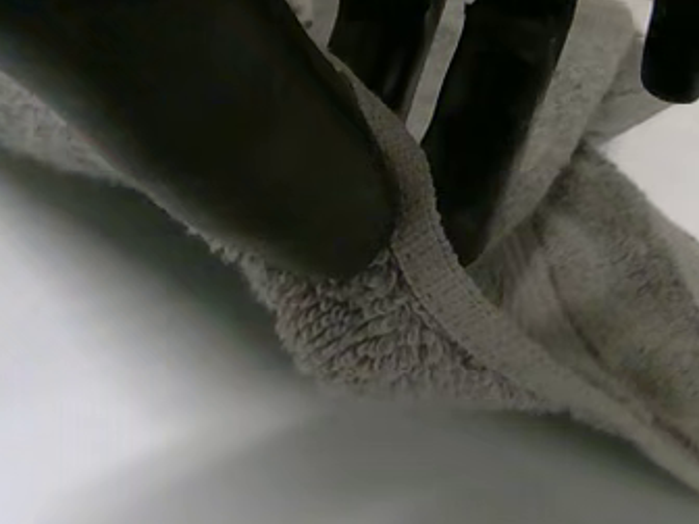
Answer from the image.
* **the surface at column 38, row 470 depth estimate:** 201 mm.
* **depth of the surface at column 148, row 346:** 234 mm.
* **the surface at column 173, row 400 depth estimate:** 222 mm.
